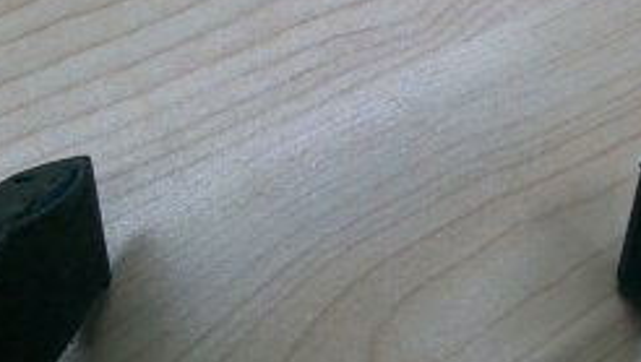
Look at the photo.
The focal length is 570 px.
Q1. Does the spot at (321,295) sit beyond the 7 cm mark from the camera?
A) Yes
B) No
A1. A) Yes

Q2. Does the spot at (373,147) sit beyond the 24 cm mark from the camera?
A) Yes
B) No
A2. B) No

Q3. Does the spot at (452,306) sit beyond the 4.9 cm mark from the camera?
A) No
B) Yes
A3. B) Yes

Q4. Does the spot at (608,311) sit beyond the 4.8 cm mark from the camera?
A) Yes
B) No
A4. A) Yes

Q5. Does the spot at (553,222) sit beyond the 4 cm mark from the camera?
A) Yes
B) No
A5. A) Yes

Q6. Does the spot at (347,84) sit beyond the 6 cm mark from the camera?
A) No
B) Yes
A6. B) Yes

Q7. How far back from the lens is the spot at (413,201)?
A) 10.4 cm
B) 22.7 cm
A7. A) 10.4 cm

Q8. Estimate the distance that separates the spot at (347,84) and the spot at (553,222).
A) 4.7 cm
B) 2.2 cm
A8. A) 4.7 cm

